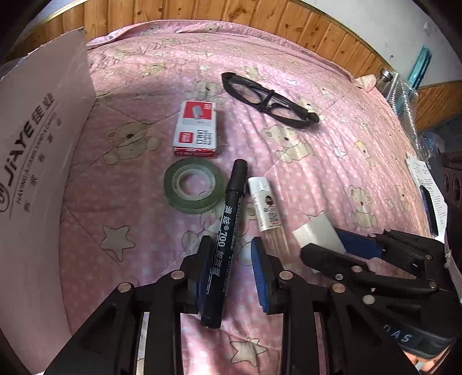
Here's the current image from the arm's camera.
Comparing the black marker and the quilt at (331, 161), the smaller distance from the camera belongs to the black marker.
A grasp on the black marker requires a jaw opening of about 13 millimetres.
